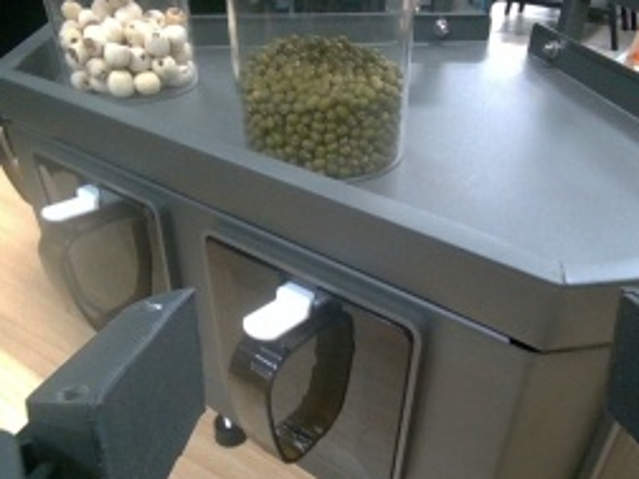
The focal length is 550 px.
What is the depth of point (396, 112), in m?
0.198
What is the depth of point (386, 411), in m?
0.164
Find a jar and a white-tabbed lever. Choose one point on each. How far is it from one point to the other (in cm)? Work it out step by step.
Jar: at (320, 31), depth ≈ 17.0 cm
White-tabbed lever: at (282, 315), depth ≈ 15.6 cm
Difference across the image ≈ 8.7 cm
Depth difference = 17.0 − 15.6 = 1.4 cm
Distance = √(difference across the image² + depth difference²) = √(8.7² + 1.4²) = 8.8 cm
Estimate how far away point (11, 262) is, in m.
0.377
